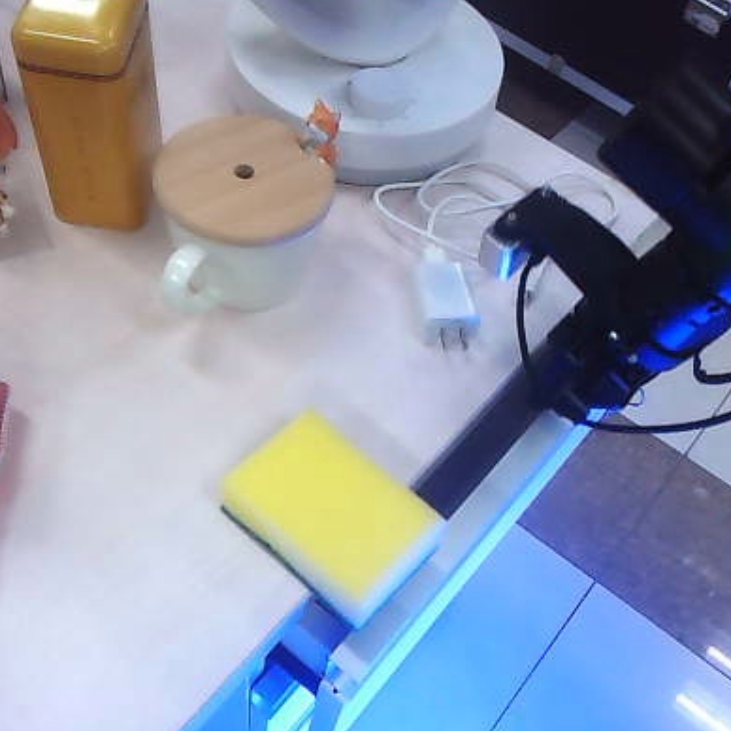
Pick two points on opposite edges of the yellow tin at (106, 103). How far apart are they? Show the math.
True size ≈ 7.9 cm
Edge pixels: (28, 110), (156, 100)
Apparent size = √((156 - 28)² + (110 - 100)²) = 128 px
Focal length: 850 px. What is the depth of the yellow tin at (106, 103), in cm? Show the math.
Distance = focal length × true size / apparent size = 850 × 7.9 / 128 = 52.5 cm
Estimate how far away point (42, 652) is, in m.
0.418
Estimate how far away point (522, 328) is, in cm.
52.6
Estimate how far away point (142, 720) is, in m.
0.406
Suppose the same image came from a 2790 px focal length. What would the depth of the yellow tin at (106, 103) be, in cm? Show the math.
Distance = focal length × true size / apparent size = 2790 × 7.9 / 128 = 172.2 cm
